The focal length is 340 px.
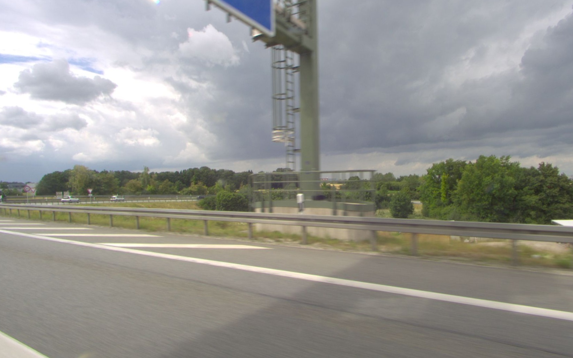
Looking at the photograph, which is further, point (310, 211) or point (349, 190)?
point (310, 211)

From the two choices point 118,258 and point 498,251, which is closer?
point 118,258

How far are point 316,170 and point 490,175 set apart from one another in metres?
77.6

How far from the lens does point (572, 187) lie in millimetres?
73622

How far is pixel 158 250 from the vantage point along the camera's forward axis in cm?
853

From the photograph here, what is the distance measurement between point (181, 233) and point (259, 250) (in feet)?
15.9

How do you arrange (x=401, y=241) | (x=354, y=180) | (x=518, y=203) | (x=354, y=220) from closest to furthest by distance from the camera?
(x=354, y=220), (x=401, y=241), (x=354, y=180), (x=518, y=203)

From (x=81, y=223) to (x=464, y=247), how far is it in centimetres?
1602

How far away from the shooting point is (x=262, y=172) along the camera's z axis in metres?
12.3

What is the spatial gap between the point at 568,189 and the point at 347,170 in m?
86.5

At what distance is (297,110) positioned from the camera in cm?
1226

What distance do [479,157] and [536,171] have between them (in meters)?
12.5

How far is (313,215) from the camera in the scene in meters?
9.22

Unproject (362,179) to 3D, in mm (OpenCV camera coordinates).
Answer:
(2368, 20, 10634)

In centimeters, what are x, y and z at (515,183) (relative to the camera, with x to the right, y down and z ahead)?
(4902, 84, 7131)

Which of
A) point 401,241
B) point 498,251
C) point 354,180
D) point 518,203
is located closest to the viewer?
point 498,251

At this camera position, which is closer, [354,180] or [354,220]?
[354,220]

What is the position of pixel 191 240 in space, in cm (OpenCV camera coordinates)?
(-273, 173, 1003)

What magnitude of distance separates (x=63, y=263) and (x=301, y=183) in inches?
285

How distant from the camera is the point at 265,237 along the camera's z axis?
1133 cm

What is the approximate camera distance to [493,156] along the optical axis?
254ft

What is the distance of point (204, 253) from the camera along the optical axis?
815 centimetres

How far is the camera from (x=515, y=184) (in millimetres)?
76243
